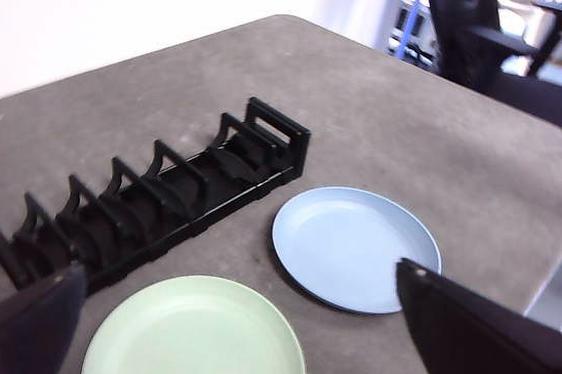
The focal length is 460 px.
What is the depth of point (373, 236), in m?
0.602
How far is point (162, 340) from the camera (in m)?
0.465
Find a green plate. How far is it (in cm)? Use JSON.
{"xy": [196, 350], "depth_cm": 46.0}
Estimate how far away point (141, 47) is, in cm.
94.7
